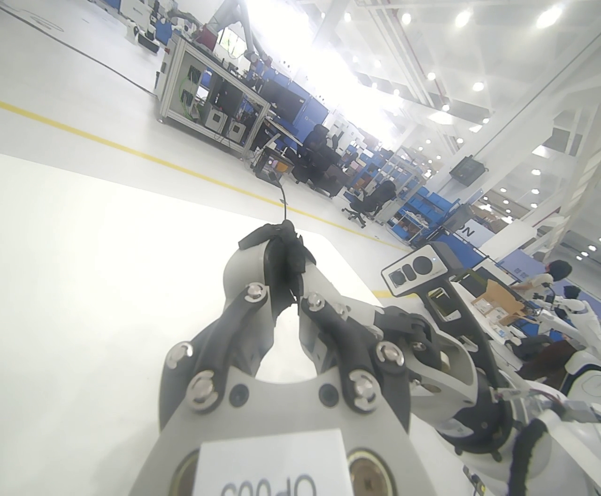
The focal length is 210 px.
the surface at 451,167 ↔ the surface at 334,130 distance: 418 cm
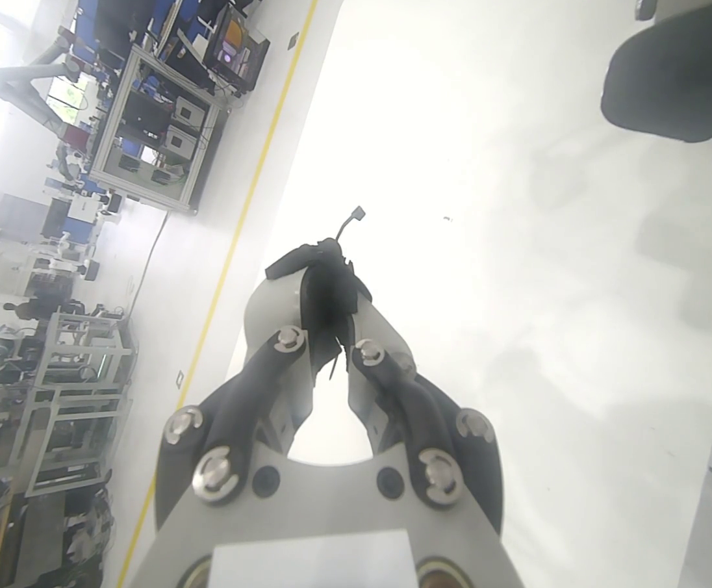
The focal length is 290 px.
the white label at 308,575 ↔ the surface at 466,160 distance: 38 cm
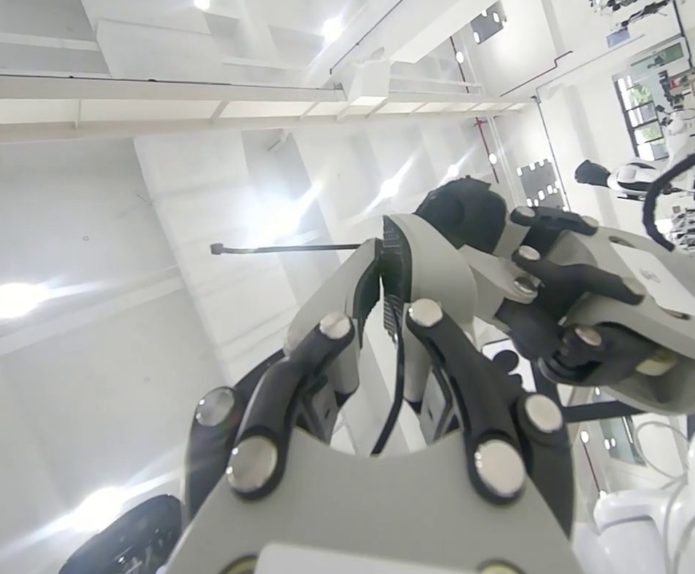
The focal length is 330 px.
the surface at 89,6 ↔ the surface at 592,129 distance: 1081 cm
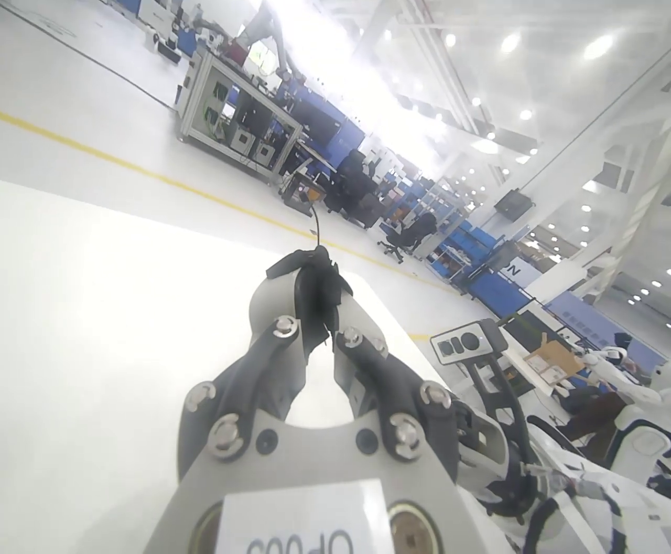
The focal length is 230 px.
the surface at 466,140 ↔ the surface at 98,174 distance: 816 cm
